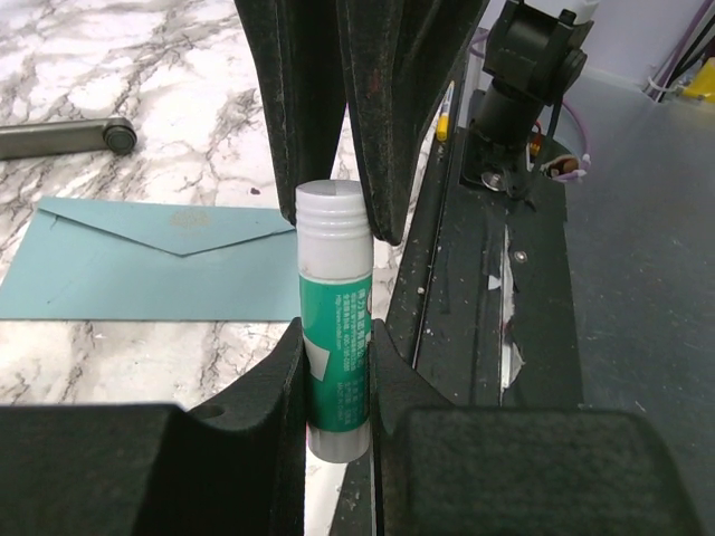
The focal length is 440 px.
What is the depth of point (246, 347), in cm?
29.1
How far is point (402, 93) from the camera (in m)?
0.101
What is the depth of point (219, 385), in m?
0.272
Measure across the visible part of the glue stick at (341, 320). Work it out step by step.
Physical size ≈ 1.8 cm
Endpoints: (303, 323), (370, 319)
Apparent size = √((370 − 303)² + (323 − 319)²) = 67 px
